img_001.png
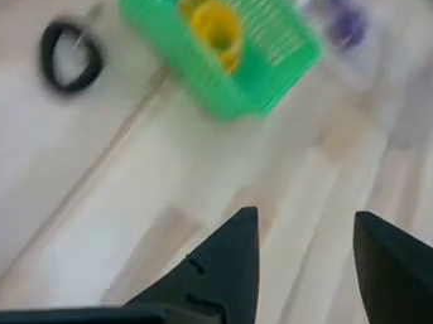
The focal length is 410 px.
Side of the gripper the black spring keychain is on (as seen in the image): left
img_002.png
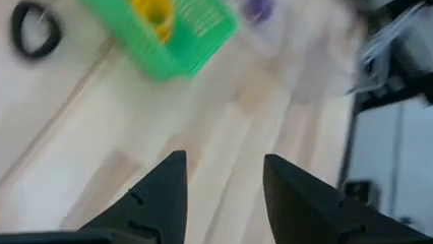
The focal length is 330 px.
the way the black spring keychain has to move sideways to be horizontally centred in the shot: right.
